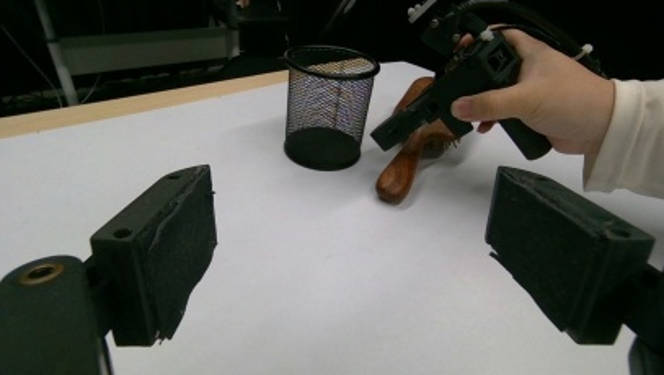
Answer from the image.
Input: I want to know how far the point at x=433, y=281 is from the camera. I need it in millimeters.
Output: 259 millimeters.
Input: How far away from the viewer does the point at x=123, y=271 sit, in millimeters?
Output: It's 64 millimeters away.
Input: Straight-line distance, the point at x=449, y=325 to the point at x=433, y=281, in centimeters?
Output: ~3.6 centimeters
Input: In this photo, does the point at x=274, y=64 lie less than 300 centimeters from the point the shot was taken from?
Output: Yes.
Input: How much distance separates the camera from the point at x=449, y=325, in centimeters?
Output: About 23.0 centimeters.
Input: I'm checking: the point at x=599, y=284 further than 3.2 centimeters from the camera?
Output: Yes.
